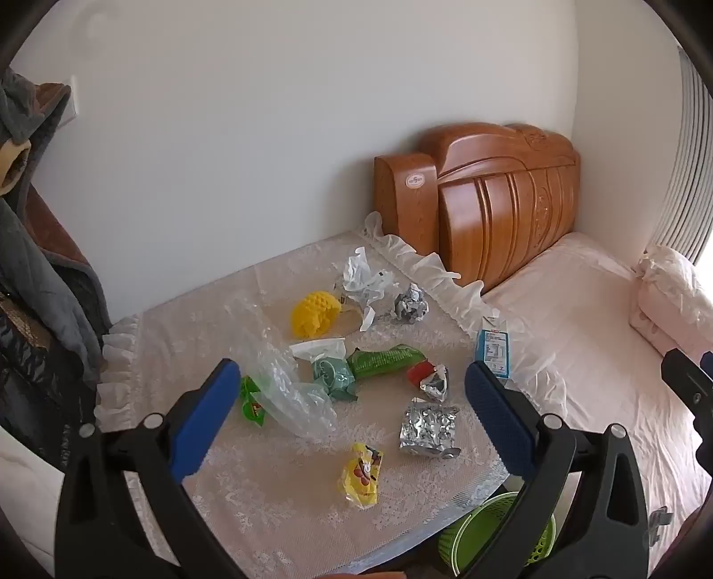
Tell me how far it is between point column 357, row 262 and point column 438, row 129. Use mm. The estimated distance from point column 438, row 129 to point column 357, row 262 is 465 millimetres.
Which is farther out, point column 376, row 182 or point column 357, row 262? Of point column 376, row 182 and point column 357, row 262, the one with the larger depth is point column 376, row 182.
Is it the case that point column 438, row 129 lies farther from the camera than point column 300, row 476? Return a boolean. true
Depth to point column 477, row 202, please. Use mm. Point column 477, row 202 appears at a camera distance of 691 millimetres.
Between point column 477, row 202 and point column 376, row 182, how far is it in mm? The direct distance between point column 376, row 182 and point column 477, row 202 works out to 307 millimetres.
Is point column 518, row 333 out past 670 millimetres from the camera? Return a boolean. false
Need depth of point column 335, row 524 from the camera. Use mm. In camera coordinates, point column 335, row 524 has a depth of 226 millimetres.
